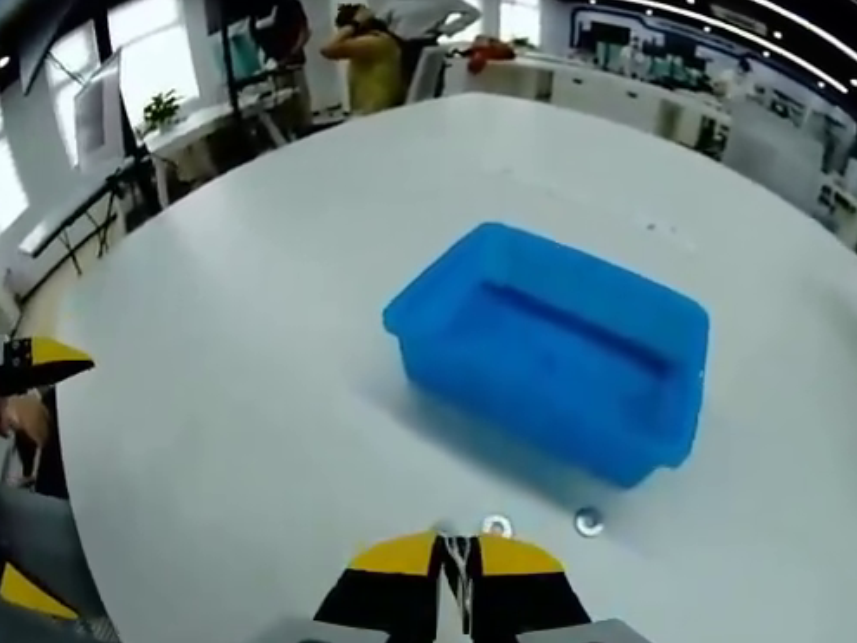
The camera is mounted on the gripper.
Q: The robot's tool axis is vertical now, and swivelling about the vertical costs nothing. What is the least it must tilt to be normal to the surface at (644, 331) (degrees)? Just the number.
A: 80
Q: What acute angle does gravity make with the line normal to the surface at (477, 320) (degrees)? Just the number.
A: 4
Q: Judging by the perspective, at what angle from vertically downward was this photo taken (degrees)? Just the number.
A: 45
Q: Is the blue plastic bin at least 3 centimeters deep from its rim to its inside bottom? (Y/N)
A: Y
